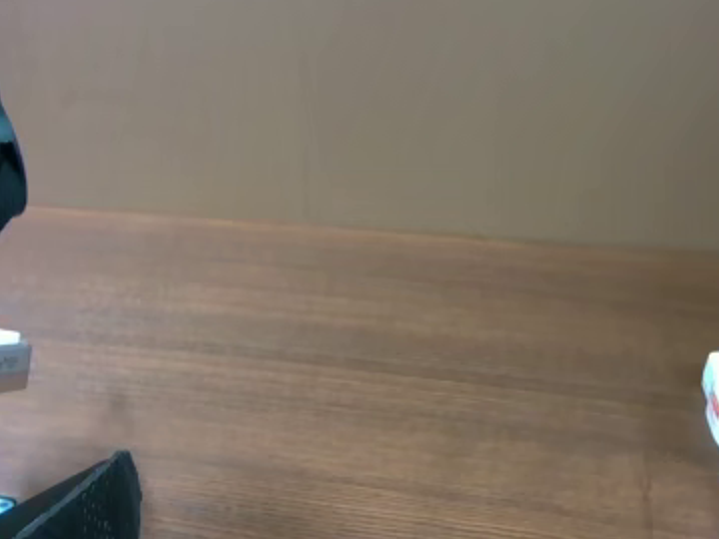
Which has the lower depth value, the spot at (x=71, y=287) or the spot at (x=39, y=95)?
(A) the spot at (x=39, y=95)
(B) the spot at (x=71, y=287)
(B)
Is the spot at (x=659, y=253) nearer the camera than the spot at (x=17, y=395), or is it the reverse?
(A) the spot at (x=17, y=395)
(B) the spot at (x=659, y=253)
(A)
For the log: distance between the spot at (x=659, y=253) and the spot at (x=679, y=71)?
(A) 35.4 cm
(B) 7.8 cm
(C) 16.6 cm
(C)
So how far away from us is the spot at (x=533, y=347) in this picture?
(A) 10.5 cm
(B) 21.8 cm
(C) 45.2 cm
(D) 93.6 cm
(C)
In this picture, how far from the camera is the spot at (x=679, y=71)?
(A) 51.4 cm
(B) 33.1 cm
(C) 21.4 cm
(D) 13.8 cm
(A)
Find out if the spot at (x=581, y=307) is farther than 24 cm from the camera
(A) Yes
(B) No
(A)
